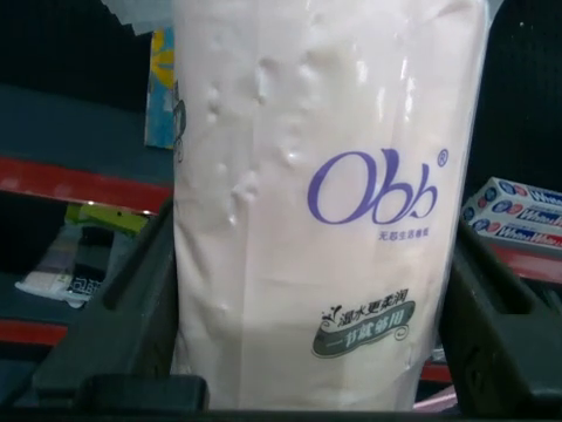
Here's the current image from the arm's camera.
farther from viewpoint the surface at (34, 138) vs the surface at (130, 92) ... surface at (130, 92)
the surface at (90, 55) distance from lens (mm) ... 499
more distant: the surface at (64, 265) or the surface at (86, 70) ... surface at (64, 265)
